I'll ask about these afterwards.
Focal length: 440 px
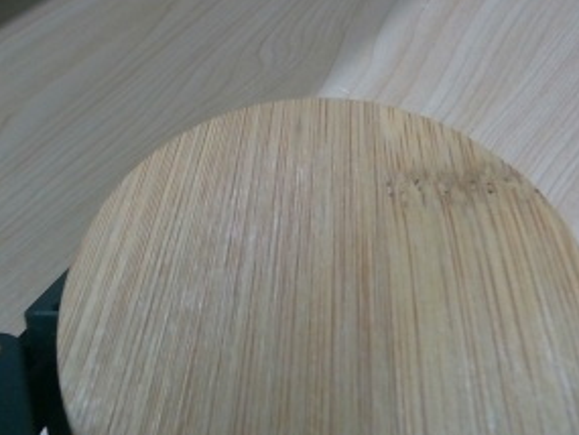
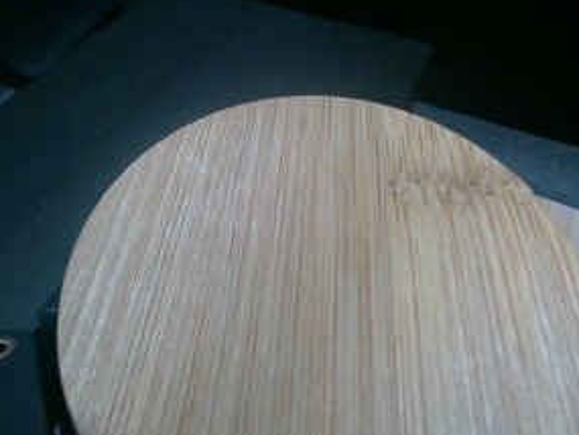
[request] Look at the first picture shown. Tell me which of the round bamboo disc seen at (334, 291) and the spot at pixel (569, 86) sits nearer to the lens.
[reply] round bamboo disc seen at (334, 291)
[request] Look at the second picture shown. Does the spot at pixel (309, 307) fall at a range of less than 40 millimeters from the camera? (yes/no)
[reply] No.
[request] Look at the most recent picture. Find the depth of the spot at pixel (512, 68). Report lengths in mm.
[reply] 1295
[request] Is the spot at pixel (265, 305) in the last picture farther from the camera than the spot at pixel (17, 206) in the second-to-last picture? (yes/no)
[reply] No.
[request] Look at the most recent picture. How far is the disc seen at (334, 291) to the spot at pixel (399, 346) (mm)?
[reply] 12
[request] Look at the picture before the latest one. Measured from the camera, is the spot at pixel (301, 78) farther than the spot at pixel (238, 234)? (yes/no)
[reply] Yes.
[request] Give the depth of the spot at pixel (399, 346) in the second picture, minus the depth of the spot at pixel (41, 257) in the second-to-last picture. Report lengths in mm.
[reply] -126
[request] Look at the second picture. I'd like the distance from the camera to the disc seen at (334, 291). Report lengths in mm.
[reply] 69
